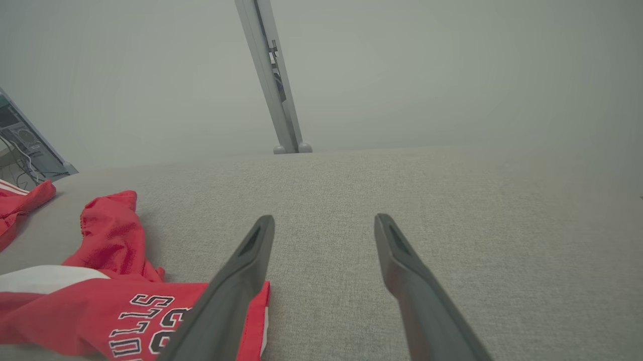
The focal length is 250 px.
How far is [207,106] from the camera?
693mm

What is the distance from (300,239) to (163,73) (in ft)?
2.24

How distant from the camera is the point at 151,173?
0.46 m

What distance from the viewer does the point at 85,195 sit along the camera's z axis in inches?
16.97

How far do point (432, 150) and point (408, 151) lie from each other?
0.04 m

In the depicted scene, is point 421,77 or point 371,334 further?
point 421,77

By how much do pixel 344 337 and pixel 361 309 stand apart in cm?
2.5

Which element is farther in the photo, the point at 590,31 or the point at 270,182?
the point at 590,31

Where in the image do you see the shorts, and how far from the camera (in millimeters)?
[108, 226], 239 millimeters

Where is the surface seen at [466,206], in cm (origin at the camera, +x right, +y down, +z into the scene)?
(15.8, 0.8, 26.6)

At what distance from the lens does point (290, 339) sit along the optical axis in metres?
0.19

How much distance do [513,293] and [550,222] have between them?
0.335 feet

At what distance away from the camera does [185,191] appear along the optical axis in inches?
14.57

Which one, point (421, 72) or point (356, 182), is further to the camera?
point (421, 72)

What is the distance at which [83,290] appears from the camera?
0.567 ft

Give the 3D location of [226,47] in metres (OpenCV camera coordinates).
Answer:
(-0.227, -0.365, 0.584)

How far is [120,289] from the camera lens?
177 millimetres

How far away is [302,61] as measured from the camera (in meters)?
0.58
